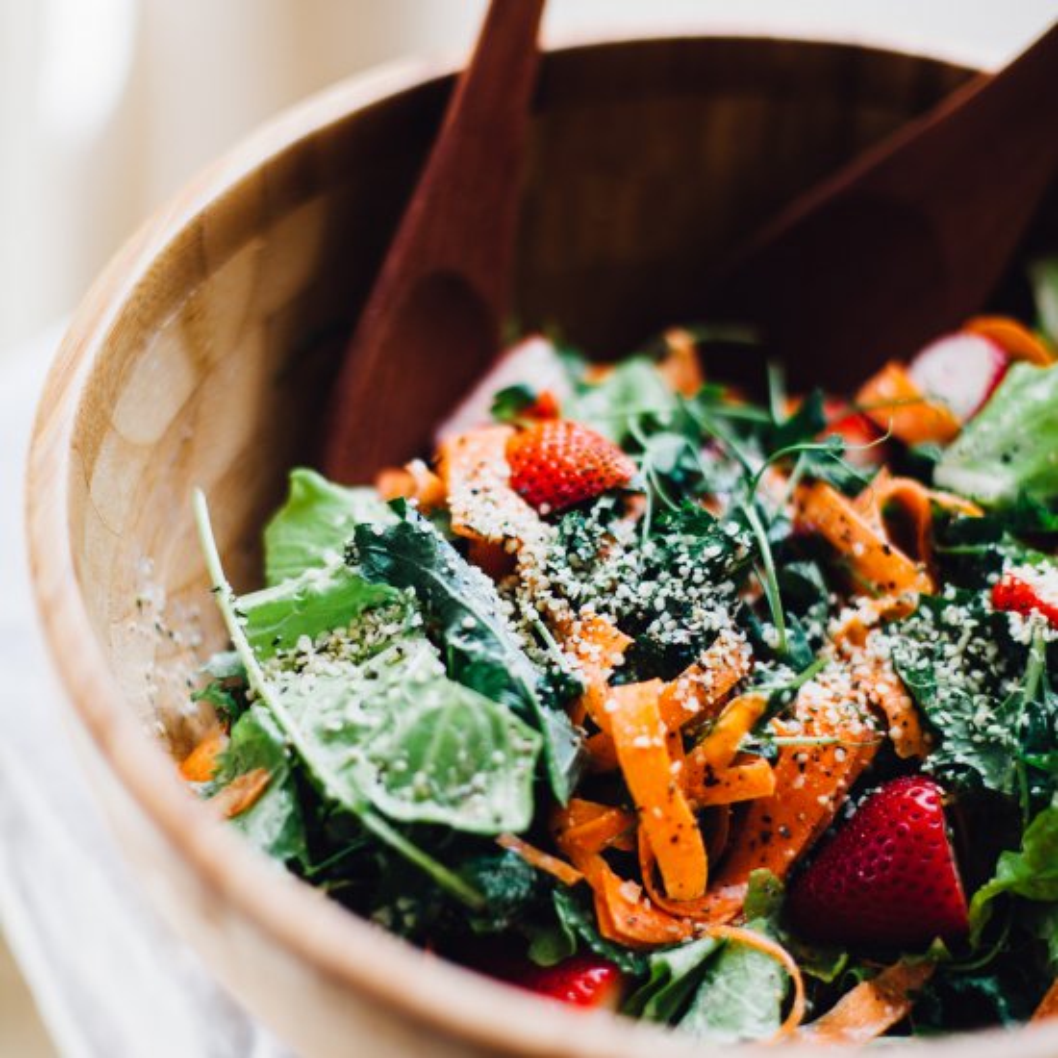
the radish slice at (x=508, y=374) longest visible dimension ... 3.1 cm
the red strawberry at (x=885, y=874) physical width ... 3.0 cm
estimated 3D distance, the shredded carrot at (x=658, y=789) to the radish slice at (x=508, y=374) ... 13.1 cm
nearer the camera, the radish slice at (x=508, y=374) or the shredded carrot at (x=658, y=789) ... the shredded carrot
